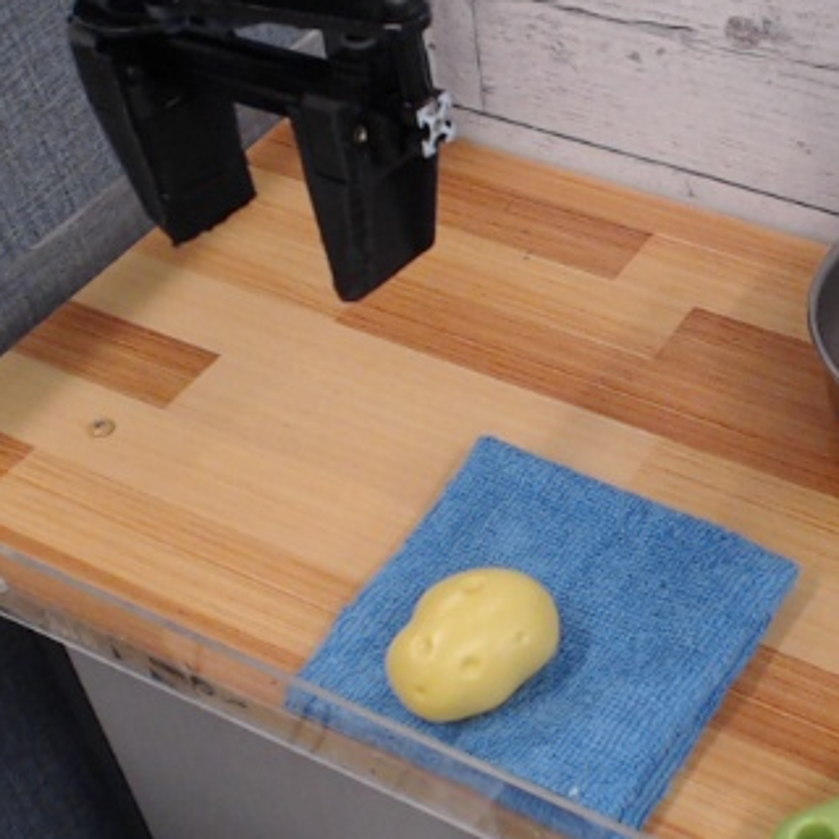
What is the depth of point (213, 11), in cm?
31.3
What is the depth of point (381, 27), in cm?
29.8
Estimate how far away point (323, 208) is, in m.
0.33
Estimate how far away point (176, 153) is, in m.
0.36
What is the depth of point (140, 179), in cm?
36.0
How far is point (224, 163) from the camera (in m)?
0.37
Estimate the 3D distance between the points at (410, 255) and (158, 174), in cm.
6.1
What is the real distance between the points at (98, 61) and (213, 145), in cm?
3.6
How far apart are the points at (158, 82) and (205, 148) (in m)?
0.02
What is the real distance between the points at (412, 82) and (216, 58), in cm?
5.2
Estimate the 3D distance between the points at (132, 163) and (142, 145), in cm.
0.7
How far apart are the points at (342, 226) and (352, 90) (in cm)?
3.1
